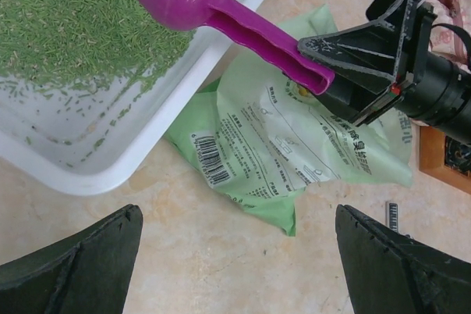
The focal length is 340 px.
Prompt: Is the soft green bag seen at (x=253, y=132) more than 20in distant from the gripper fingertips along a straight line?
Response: No

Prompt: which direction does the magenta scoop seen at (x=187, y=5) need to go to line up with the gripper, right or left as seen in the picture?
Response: right

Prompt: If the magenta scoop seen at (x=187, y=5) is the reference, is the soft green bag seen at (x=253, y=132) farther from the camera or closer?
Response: farther

